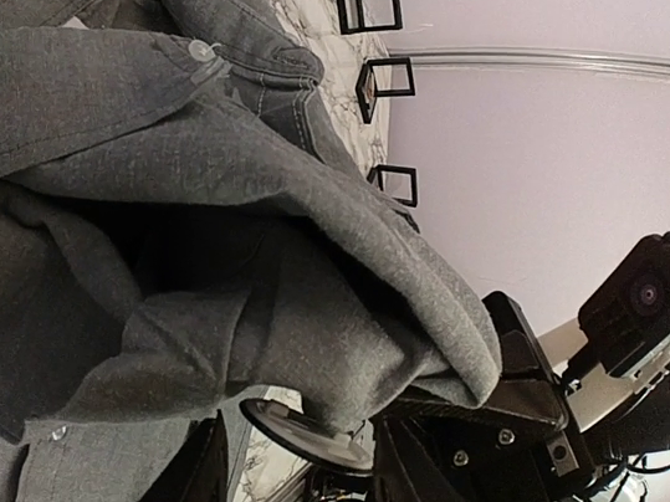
**Do you know how far the fingertips are from the garment at pixel (85, 247)? Reply in plain English.**
Distance from the fingertips to the garment at pixel (85, 247): 9.6 cm.

